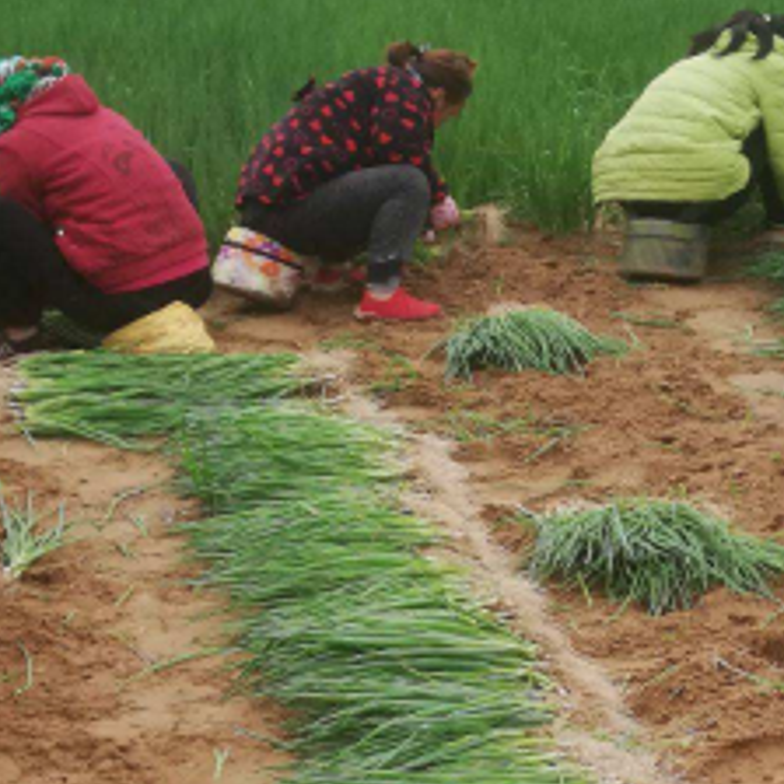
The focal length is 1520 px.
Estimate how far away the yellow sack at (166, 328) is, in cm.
475.4
